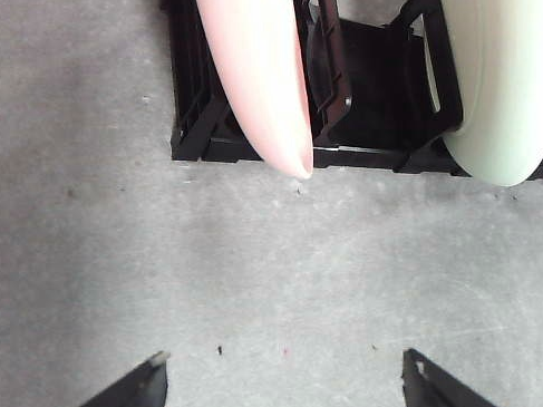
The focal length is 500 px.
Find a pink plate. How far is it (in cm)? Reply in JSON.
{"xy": [255, 68], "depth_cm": 21.5}
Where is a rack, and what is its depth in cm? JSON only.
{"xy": [367, 85], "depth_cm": 39.1}
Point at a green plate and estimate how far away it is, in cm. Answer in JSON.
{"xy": [505, 73], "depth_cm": 25.9}
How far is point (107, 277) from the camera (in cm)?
28.3
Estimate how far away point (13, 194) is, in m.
0.272
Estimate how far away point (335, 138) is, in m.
0.348
